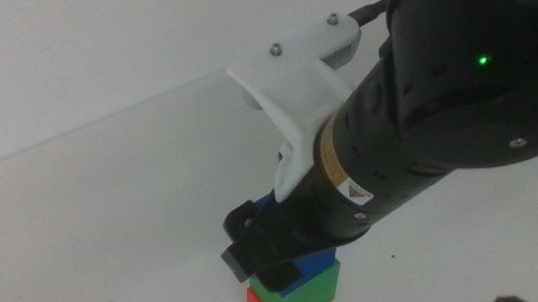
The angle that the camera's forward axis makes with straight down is 44°.
